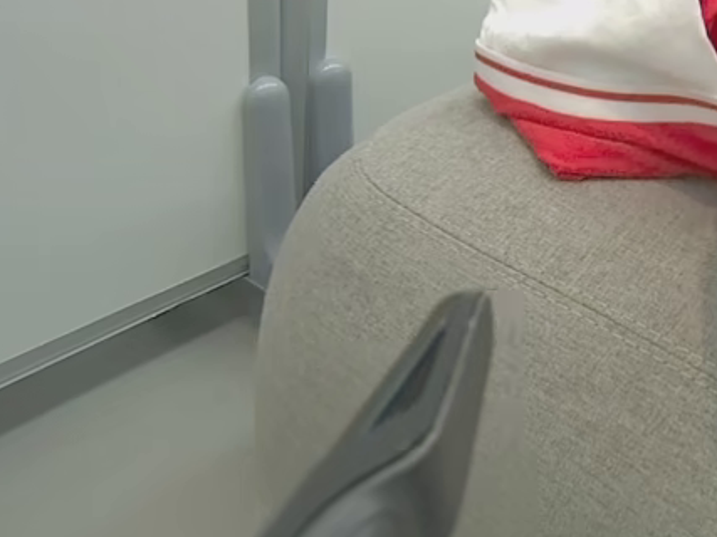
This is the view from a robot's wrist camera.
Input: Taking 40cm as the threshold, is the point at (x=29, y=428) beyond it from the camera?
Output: yes
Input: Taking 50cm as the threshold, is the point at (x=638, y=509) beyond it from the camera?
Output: no
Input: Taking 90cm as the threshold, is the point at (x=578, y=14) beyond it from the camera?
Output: no
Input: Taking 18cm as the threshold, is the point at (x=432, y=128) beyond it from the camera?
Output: yes
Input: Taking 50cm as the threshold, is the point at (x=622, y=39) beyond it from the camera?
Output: no
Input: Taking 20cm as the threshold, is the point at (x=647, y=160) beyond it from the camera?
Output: yes
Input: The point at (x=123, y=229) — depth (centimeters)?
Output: 67.5
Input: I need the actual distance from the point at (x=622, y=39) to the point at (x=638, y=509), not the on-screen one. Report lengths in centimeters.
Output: 19.6
